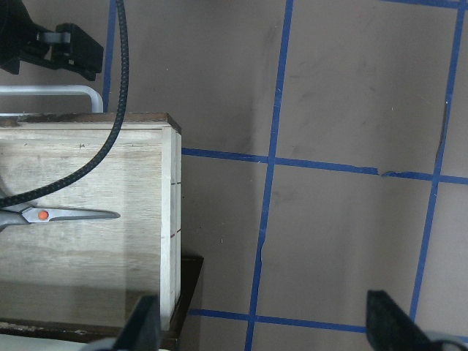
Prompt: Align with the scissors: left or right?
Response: left

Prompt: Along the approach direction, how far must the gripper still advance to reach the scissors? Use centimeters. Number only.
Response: 21.1

